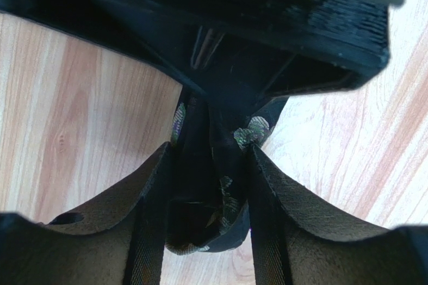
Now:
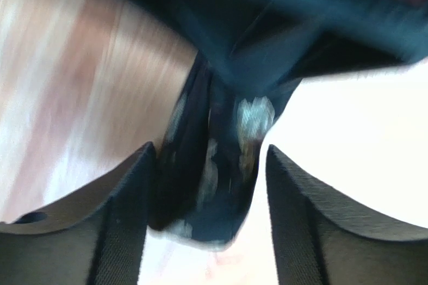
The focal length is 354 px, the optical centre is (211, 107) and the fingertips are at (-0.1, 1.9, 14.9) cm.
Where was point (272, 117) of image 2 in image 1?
[267, 129]
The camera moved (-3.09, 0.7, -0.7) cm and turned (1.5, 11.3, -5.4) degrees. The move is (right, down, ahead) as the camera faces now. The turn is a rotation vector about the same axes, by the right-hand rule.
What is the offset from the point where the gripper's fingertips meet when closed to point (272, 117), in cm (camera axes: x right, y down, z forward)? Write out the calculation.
In image 1: (267, 129)
Lens distortion: small
Corrected for the turn = (267, 129) rotated by (-1.5, -11.3, 5.4) degrees = (194, 140)
Shift in x = 194 - 272 = -78 px
Pixels from centre = 194 - 211 = -17 px
Depth = (focal length * move right - pixels from centre * move ahead) / shift = (354 * (-3.09) - (-17) * (-0.7)) / (-78) = (-1093.86 - 11.9) / (-78) = -1105.76 / (-78) = 14.2 cm
Right of the camera = (x - centre x) * depth / focal length = (272 - 211) * 14.2 / 354 = 2.4 cm
Down from the camera = (y - centre y) * depth / focal length = (117 - 107) * 14.2 / 354 = 0.4 cm
Offset = (right, down, depth) - fingertips = (2.4, 0.4, 14.2) - (-0.1, 1.9, 14.9) = (2.5, -1.5, -0.7) cm
Between the fingers? maybe
